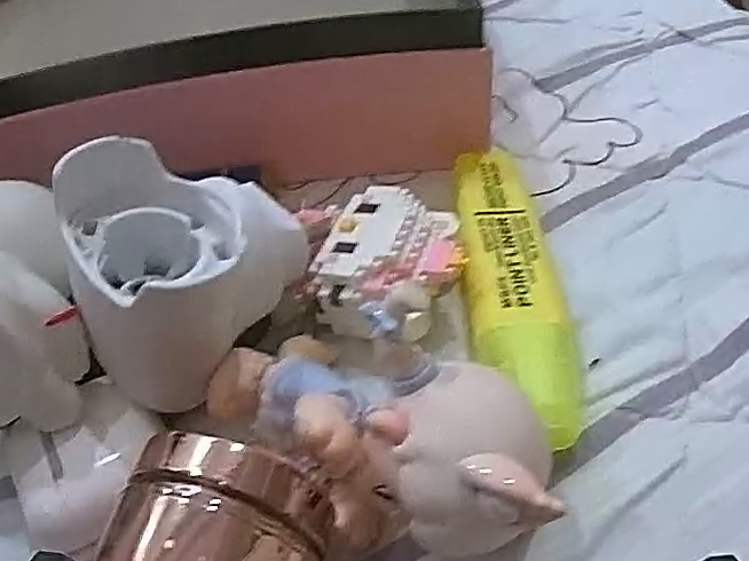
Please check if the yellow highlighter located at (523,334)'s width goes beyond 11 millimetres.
Yes.
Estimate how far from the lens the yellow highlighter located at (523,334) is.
Roughly 0.175 metres.
